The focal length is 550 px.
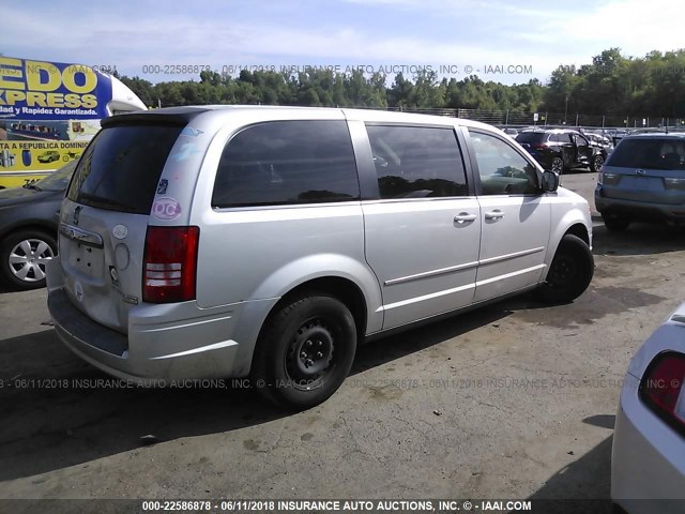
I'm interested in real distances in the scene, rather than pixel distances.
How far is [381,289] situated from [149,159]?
66.6 inches

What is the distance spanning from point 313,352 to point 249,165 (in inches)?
48.5

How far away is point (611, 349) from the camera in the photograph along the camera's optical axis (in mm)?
4547

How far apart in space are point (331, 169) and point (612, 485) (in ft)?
7.61

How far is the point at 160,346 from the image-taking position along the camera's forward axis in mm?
2871

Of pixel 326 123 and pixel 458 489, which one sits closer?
pixel 458 489

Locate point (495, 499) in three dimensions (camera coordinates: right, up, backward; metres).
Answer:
(0.76, -1.20, -2.72)

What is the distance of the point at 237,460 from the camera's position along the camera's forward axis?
9.84 ft

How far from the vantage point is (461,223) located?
4.21m

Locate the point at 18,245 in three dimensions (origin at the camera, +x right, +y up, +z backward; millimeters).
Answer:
(-3530, 123, -5980)

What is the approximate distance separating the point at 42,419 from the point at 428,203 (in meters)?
2.92

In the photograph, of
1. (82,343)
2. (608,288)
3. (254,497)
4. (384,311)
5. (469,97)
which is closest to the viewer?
(254,497)

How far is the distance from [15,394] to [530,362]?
3.72 m

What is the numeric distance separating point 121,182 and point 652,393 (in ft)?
9.34

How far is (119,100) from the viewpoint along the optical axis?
1050 cm

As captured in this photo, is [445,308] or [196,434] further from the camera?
[445,308]

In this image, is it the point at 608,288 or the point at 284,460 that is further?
the point at 608,288

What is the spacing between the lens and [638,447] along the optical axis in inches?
76.0

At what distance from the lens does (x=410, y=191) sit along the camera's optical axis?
3953 mm

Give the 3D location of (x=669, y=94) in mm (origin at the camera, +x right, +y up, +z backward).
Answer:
(44154, 21896, -74062)

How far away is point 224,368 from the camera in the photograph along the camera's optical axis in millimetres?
3102

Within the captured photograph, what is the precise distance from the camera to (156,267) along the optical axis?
2.84m

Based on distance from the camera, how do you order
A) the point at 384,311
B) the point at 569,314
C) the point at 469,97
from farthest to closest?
1. the point at 469,97
2. the point at 569,314
3. the point at 384,311
